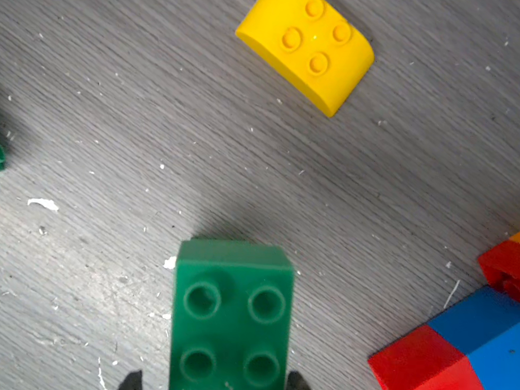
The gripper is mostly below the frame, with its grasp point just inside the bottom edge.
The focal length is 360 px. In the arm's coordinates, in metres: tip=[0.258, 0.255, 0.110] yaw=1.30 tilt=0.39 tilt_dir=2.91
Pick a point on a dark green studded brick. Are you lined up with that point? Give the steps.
Dark green studded brick: pixel (230, 349)
Spot straight below the gripper: (223, 388)
Gap right in the picture: about 0.002 m
Gap up in the picture: about 0.014 m
Picture right, in the arm's axes = (cos(yaw), sin(yaw)) = (cos(1.30), sin(1.30)) = (0.267, 0.964)
Picture up, in the arm's axes = (-sin(yaw), cos(yaw)) = (-0.964, 0.267)
Move = gap right * picture right + gap up * picture up = 0.002 * (0.267, 0.964) + 0.014 * (-0.964, 0.267) = (-0.013, 0.006) m
Target = tip + move = (0.258, 0.255) + (-0.013, 0.006) = (0.245, 0.261) m
Distance to move = sqrt((-0.013)^2 + 0.006^2) = 0.014 m
Lined up (within 0.02 m)? 0.014 < 0.02, so yes
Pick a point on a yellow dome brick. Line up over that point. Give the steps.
Yellow dome brick: pixel (304, 43)
Spot straight below the gripper: (223, 388)
Gap right in the picture: about 0.034 m
Gap up in the picture: about 0.106 m
Picture right, in the arm's axes = (cos(yaw), sin(yaw)) = (cos(1.30), sin(1.30)) = (0.267, 0.964)
Picture up, in the arm's axes = (-sin(yaw), cos(yaw)) = (-0.964, 0.267)
Move = gap right * picture right + gap up * picture up = 0.034 * (0.267, 0.964) + 0.106 * (-0.964, 0.267) = (-0.093, 0.061) m
Target = tip + move = (0.258, 0.255) + (-0.093, 0.061) = (0.165, 0.316) m
Distance to move = sqrt((-0.093)^2 + 0.061^2) = 0.111 m
Lined up before moving (within 0.02 m)? 0.111 >= 0.02, so no
